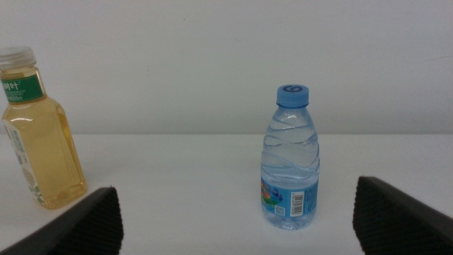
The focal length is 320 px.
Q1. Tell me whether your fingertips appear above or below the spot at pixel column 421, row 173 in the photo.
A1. below

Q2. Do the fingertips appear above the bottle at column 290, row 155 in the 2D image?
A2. no

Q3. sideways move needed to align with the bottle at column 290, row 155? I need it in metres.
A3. 0.060 m to the right

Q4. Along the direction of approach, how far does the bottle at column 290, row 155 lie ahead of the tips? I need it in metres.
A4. 0.203 m

